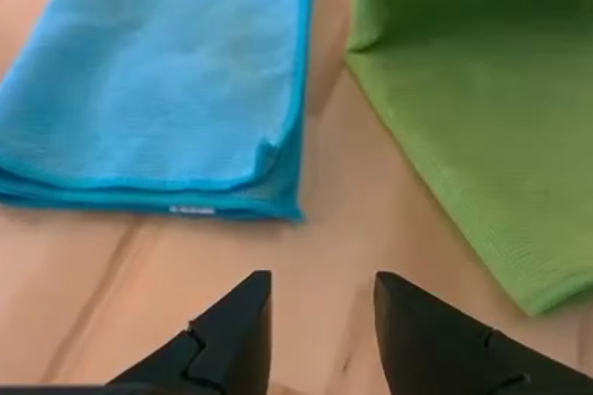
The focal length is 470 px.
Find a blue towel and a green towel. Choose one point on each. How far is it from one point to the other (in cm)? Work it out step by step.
Blue towel: pixel (141, 118), depth ≈ 22.8 cm
Green towel: pixel (550, 91), depth ≈ 24.7 cm
Offset across the image ≈ 21.3 cm
Depth offset = 24.7 − 22.8 = 1.9 cm
Straight-line distance = √(offset across the image² + depth offset²) = √(21.3² + 1.9²) = 21.4 cm
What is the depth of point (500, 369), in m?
0.06
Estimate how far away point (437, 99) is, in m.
0.24
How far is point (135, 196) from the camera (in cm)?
20.9
